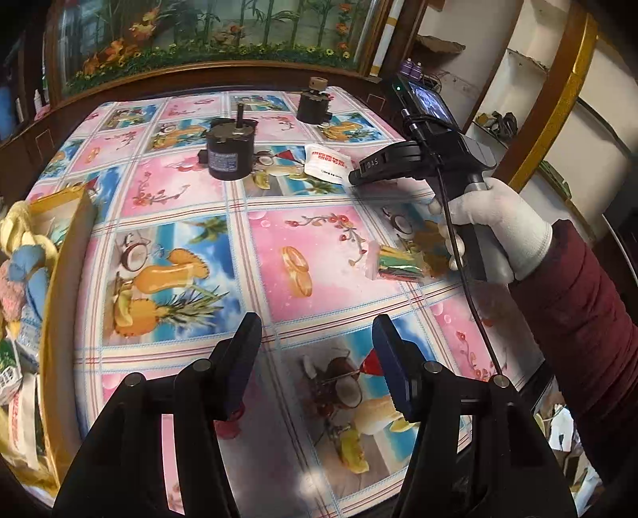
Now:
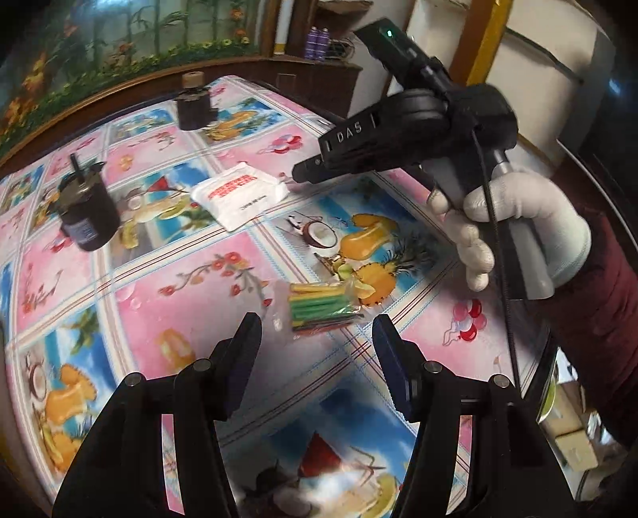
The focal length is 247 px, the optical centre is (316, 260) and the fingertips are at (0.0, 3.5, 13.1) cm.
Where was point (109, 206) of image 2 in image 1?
[250, 154]
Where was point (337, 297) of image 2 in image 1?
[410, 262]
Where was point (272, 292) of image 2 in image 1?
[367, 247]
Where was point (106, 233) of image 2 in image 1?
[241, 172]
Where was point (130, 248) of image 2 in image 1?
[263, 188]
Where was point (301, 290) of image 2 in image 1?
[387, 250]
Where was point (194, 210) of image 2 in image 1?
[316, 181]
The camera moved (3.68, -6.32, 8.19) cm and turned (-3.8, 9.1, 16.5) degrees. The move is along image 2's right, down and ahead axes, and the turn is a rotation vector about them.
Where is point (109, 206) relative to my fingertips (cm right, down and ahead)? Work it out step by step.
Same point in image 1: (250, 154)
Lens distortion: too large to triangulate
Depth by eye: about 16.4 cm
Right of the camera: about -19.1 cm
Down from the camera: about -5.0 cm
From the fingertips = (right, down, depth) - fingertips = (-19.1, -5.0, 16.4) - (0.0, 3.5, 13.1) = (-19.1, -8.5, 3.3) cm
Between the fingers? no
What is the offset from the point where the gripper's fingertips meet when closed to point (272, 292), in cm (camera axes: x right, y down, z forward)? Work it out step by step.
Same point in image 1: (367, 247)
Lens distortion: small
Without the rotation = (367, 247) rotated by (3.8, -9.1, -16.5) degrees = (320, 223)
Shift in y = 223 - 292 = -69 px
Pixels from centre = 223 - 260 = -37 px
Depth = (focal length * move down - pixels from centre * move ahead) / shift = (247 * (-6.32) - (-37) * 8.19) / (-69) = (-1561.04 - (-303.03)) / (-69) = -1258.01 / (-69) = 18.2 cm
Right of the camera = (x - centre x) * depth / focal length = (272 - 316) * 18.2 / 247 = -3.2 cm
Down from the camera = (y - centre y) * depth / focal length = (292 - 260) * 18.2 / 247 = 2.4 cm
From the fingertips = (right, down, depth) - fingertips = (-3.2, 2.4, 18.2) - (0.0, 3.5, 13.1) = (-3.2, -1.1, 5.1) cm
Between the fingers? no
